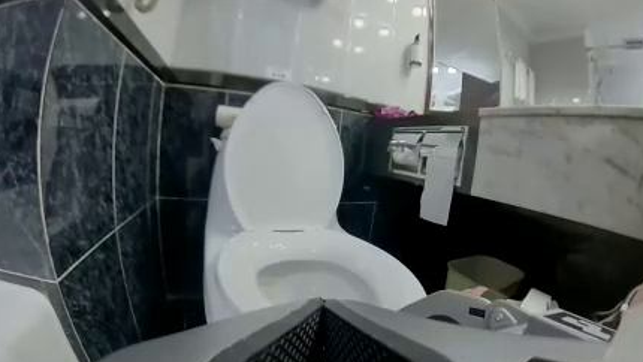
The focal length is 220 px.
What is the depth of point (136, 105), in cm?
46.6
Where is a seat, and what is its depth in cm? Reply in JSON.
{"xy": [265, 270], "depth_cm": 48.9}
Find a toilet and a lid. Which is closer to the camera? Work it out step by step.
Toilet: at (275, 243), depth ≈ 54.0 cm
Lid: at (283, 153), depth ≈ 64.5 cm
Comparison: 54.0 < 64.5
Closer: toilet
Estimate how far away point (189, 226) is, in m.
0.78
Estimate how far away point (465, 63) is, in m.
1.01
